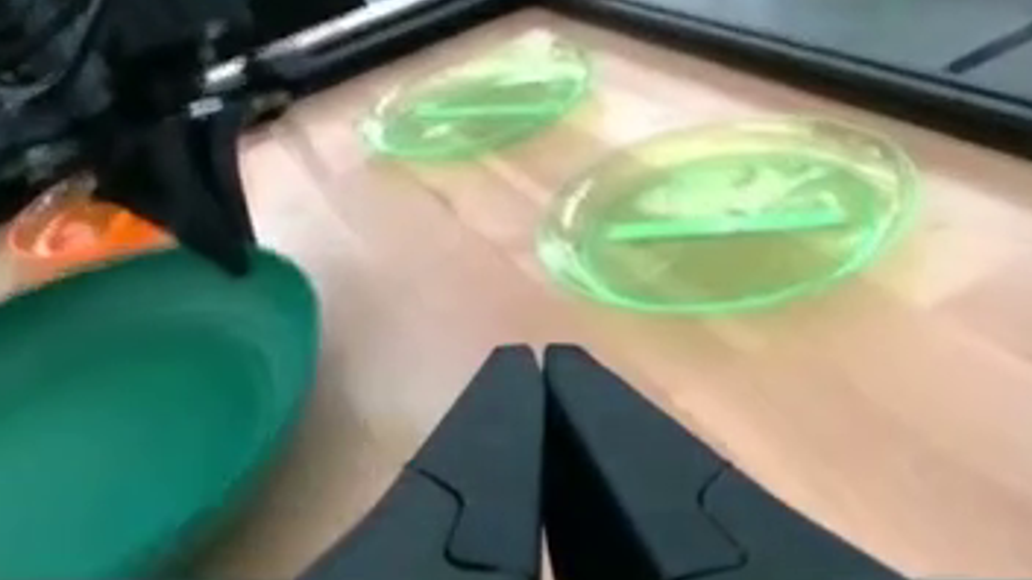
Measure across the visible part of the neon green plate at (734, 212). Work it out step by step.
Real size ~ 16.7 cm
Opposite edges: (537, 246), (914, 192)
Size in the image = sqrt((914 - 537)**2 + (246 - 192)**2) = 381 px
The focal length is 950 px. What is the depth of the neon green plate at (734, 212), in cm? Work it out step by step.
Distance = focal length * real size / size in the image = 950 * 16.7 / 381 = 41.6 cm
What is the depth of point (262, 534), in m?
0.335
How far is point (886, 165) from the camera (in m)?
0.429
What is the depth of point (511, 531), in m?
0.063
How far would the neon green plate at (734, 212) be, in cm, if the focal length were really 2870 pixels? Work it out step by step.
Distance = focal length * real size / size in the image = 2870 * 16.7 / 381 = 125.8 cm
